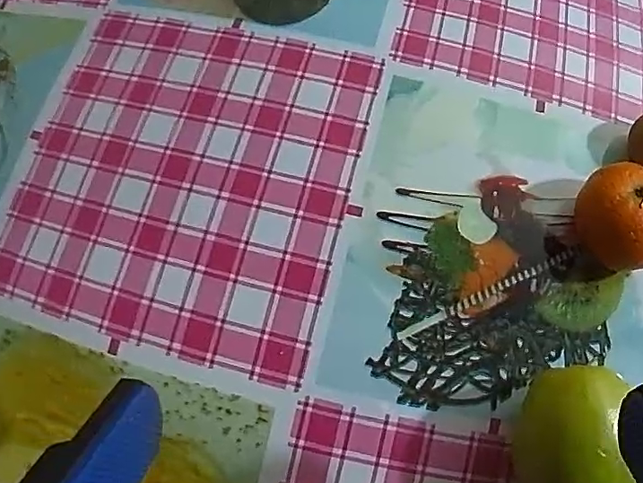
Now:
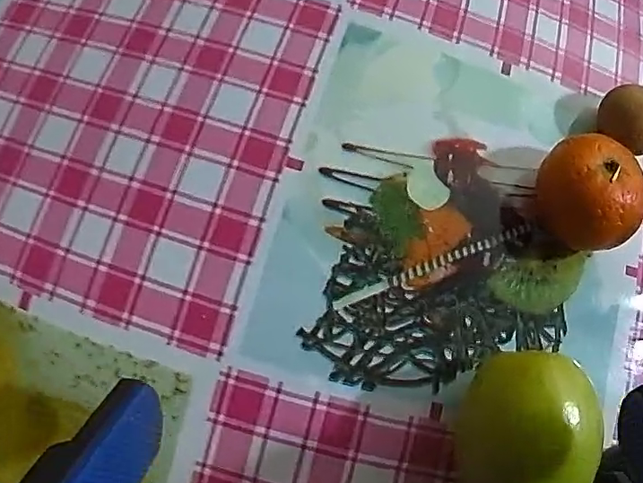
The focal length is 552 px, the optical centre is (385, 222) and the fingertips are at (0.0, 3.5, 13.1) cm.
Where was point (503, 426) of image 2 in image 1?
[552, 436]
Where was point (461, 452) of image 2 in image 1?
[518, 462]
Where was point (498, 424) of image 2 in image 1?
[547, 435]
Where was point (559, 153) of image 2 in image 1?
[593, 183]
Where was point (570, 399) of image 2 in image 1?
[613, 409]
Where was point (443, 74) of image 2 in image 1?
[483, 116]
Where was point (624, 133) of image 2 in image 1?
out of view
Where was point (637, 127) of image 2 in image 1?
out of view
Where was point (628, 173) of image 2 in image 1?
out of view
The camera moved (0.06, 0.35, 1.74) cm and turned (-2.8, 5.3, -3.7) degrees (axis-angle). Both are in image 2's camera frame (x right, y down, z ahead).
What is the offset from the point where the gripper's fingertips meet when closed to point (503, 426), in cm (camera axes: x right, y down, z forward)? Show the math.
In image 1: (552, 436)
Lens distortion: too large to triangulate
Depth by eye ≈ 12.1 cm
Right of the camera ≈ 2.8 cm
Down from the camera ≈ 4.8 cm
From the fingertips = (right, down, depth) - fingertips = (2.8, 4.8, 12.1) - (0.0, 3.5, 13.1) = (2.8, 1.3, -1.0) cm
Would the fingertips close on that exact spot? maybe
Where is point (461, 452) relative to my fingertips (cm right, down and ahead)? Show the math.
In image 1: (518, 462)
Lens distortion: too large to triangulate
Depth by eye ≈ 12.8 cm
Right of the camera ≈ 1.9 cm
Down from the camera ≈ 5.7 cm
From the fingertips = (right, down, depth) - fingertips = (1.9, 5.7, 12.8) - (0.0, 3.5, 13.1) = (1.9, 2.2, -0.3) cm
Would the fingertips close on that exact spot? no
